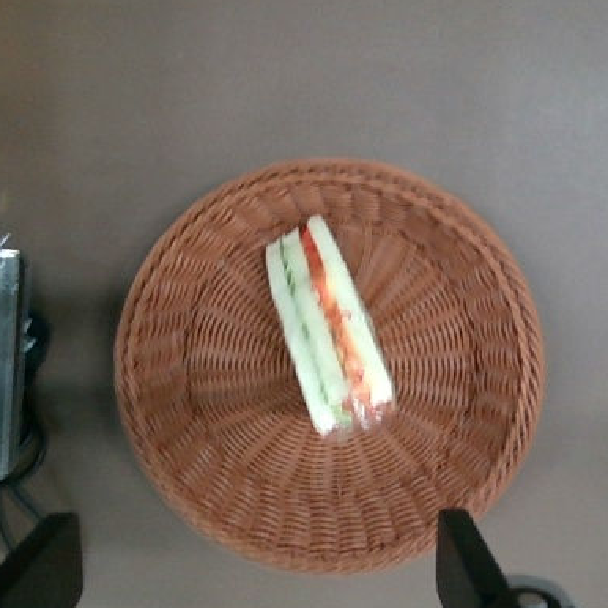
lateral correction for the basket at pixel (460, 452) - 0.10 meters right.
axial distance tip to the sandwich - 0.21 meters.
